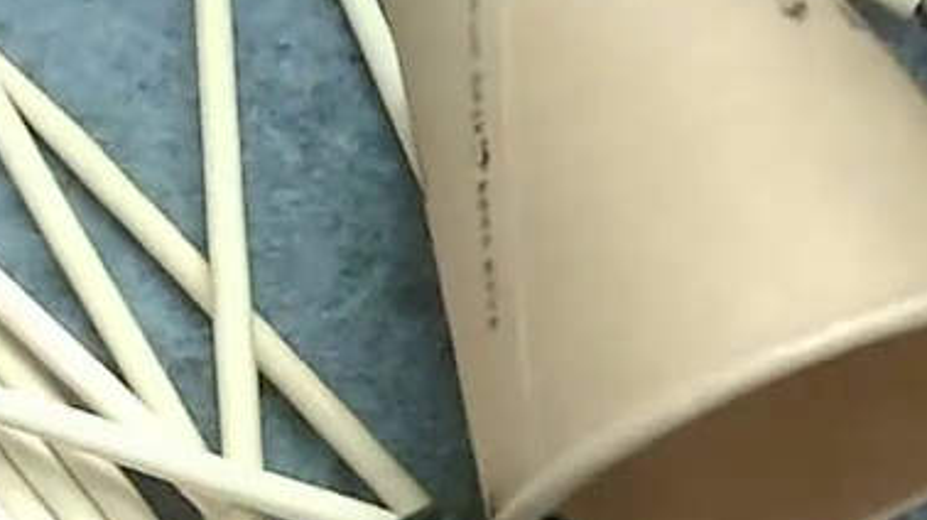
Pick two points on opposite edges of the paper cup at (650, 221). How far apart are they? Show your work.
Real size: about 5.9 cm
Edge pixels: (462, 387), (866, 33)
Size in pixels = sqrt((866 - 462)^2 + (387 - 33)^2) = 537 px
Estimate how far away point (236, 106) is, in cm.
18.1
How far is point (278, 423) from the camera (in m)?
0.175
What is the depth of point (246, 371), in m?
0.166
